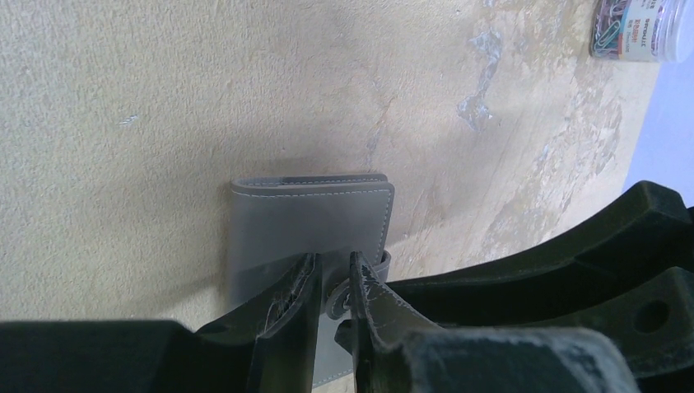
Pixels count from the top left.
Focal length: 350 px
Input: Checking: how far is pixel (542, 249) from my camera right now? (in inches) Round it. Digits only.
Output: 5
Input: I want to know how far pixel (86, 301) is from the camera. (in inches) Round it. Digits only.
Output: 5
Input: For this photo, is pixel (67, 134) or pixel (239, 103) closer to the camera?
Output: pixel (67, 134)
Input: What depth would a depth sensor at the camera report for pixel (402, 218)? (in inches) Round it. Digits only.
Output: 8
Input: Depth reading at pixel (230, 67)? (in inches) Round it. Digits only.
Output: 5
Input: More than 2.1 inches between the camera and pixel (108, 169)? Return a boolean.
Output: True
